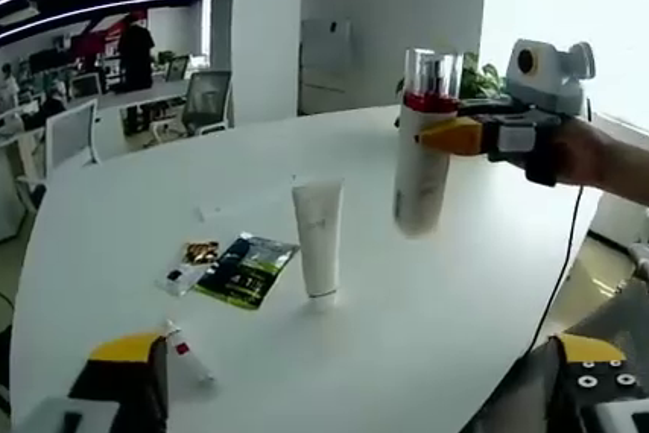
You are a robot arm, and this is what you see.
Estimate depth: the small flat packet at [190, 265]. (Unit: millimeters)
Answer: 466 millimeters.
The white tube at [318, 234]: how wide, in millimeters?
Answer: 48 millimeters.
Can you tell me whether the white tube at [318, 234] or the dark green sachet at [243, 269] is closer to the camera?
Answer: The white tube.
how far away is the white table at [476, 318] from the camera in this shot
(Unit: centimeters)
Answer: 41.0 centimeters.
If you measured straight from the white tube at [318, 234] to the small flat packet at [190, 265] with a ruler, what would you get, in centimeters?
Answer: 26.6 centimeters.
